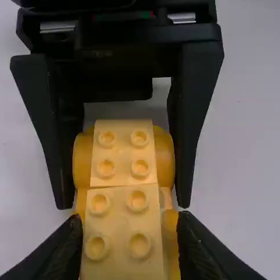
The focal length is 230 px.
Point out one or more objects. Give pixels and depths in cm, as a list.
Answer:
- yellow block (123, 218): 9.3 cm

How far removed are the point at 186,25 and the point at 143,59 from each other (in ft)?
0.085

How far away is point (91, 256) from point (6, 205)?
8.2 cm

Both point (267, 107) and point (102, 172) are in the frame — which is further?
point (267, 107)

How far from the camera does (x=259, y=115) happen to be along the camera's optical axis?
0.608 ft

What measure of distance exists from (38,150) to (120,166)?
79 mm

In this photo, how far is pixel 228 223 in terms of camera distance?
0.458ft

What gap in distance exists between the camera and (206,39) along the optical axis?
0.105 meters

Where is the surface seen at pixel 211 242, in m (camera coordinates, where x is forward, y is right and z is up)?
(0.068, 0.021, -0.030)

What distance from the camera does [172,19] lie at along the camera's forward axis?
0.110 m

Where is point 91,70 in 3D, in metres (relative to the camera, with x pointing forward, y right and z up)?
(0.133, -0.029, 0.041)

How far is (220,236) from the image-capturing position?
0.444 ft

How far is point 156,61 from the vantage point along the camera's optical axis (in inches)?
4.74

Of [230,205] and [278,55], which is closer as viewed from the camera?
[230,205]

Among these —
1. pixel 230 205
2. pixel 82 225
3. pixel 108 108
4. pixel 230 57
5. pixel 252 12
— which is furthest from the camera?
pixel 252 12

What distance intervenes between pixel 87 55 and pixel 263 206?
0.456 feet

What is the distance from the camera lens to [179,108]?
0.366 feet

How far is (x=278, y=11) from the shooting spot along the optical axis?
0.268 m
